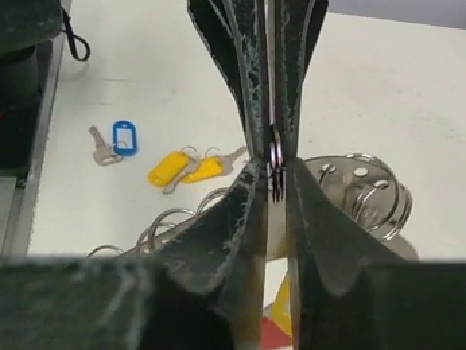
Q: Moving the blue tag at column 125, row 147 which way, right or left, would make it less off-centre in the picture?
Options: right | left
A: right
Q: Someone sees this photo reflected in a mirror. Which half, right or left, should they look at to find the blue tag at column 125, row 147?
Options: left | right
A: right
